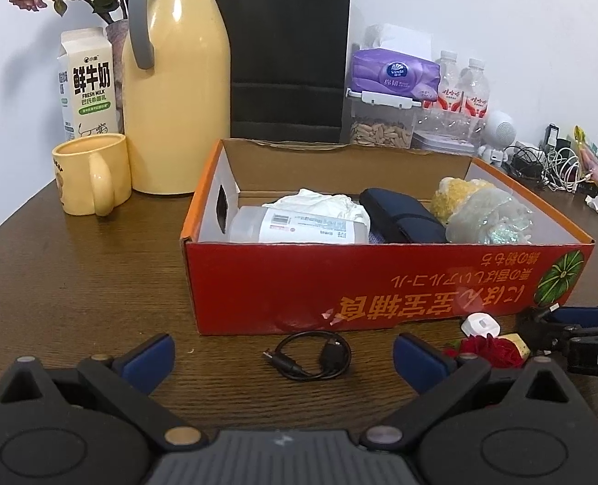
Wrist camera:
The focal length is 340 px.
- how far is it the spot at [23, 284] to the spot at [313, 30]
(Unit: inches)
- ~19.3 inches
- I want to know how far the spot at [188, 2] is from the camera. (Unit: inches)
- ~12.0 inches
- The spot at [49, 118]: more than 10 inches from the lens or not? Answer yes or no.
- yes
- Can you tell how far the spot at [453, 193] is from the camera in inches?
- ~11.8 inches
- How far is the spot at [453, 193] to the spot at [49, 118] in inches?
- ~28.8 inches
- Between the spot at [313, 30] and the spot at [545, 187], what's closest to the camera?
- the spot at [313, 30]
